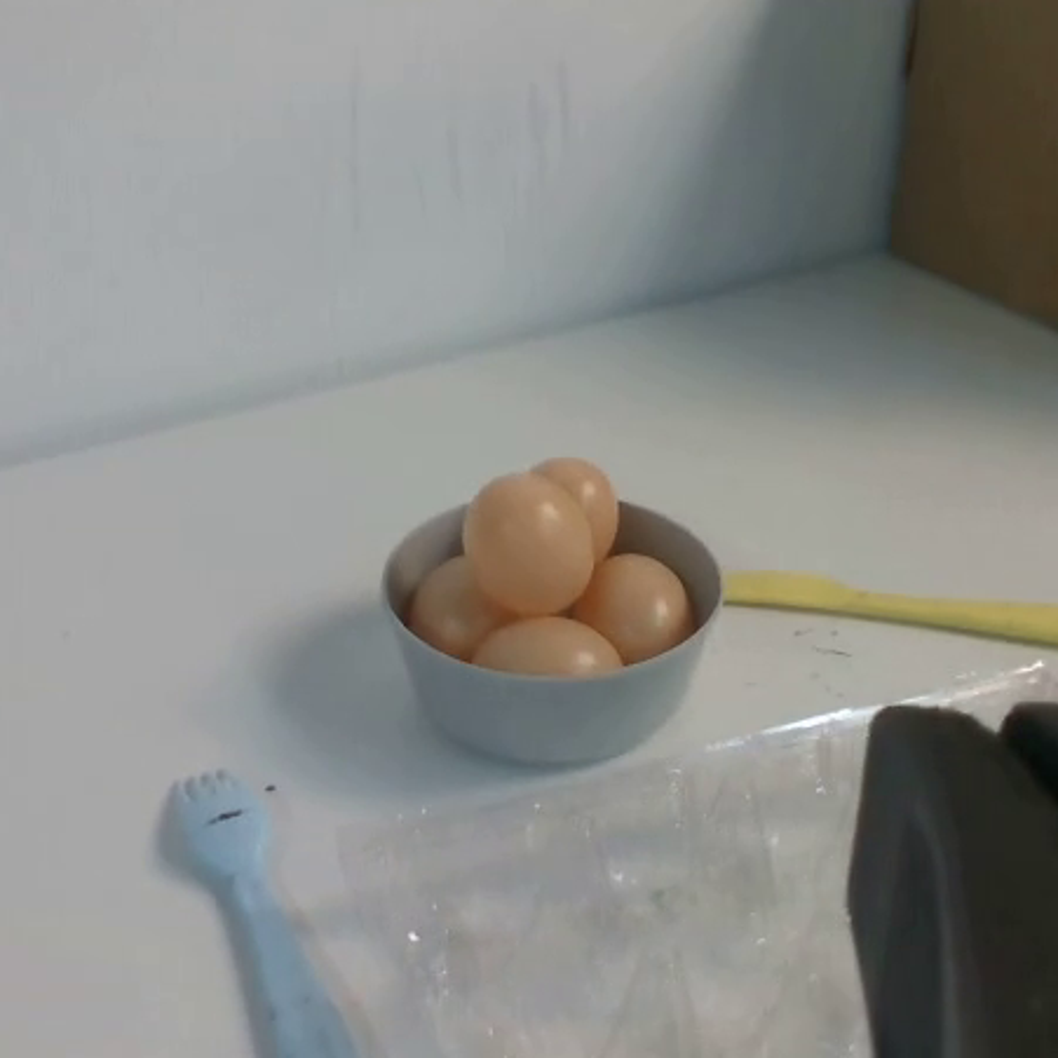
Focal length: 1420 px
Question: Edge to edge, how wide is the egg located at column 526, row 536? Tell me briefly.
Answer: About 4.4 cm, judging by the image.

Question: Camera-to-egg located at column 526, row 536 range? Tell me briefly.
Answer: About 48.7 cm.

